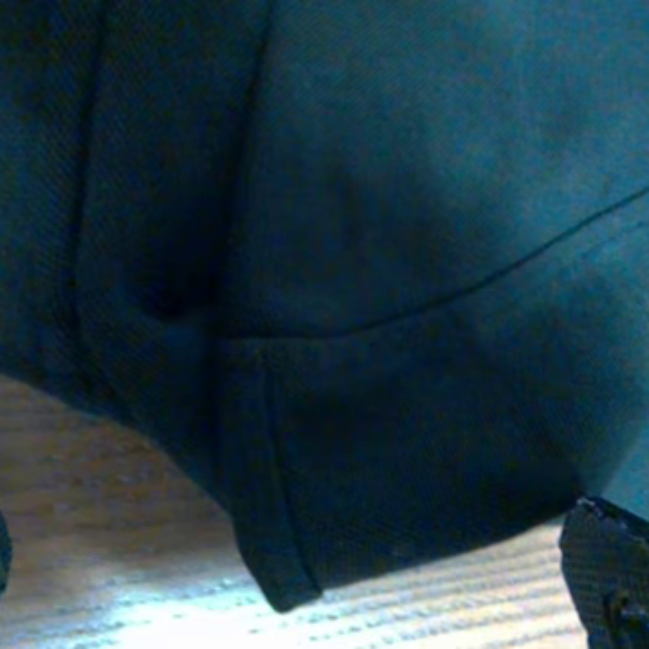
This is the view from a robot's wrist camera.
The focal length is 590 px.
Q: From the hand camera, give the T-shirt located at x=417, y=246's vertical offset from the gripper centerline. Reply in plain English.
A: About 3.6 centimeters up.
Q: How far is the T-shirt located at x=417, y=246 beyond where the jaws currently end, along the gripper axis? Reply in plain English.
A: It's 3.9 centimeters.
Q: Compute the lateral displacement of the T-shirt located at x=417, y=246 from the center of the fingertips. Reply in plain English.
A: Close to 2.6 centimeters right.
